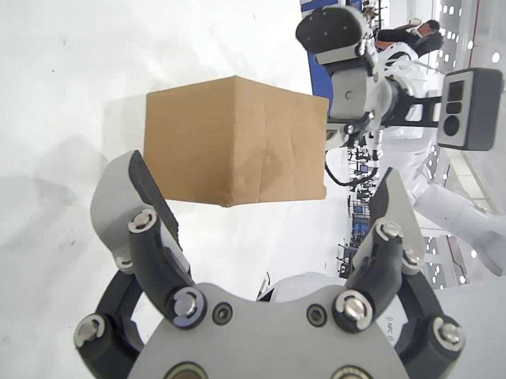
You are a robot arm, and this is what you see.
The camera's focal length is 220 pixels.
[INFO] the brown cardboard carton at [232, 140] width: 8 centimeters
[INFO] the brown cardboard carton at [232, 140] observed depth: 14 centimeters
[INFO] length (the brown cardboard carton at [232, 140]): 14 centimeters
